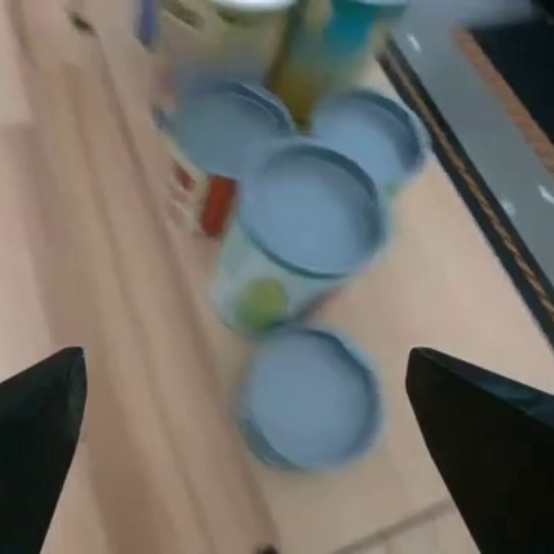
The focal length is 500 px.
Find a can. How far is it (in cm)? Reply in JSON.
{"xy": [308, 231], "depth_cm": 20.1}
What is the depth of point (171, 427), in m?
0.28
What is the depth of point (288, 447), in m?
0.22
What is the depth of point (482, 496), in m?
0.08
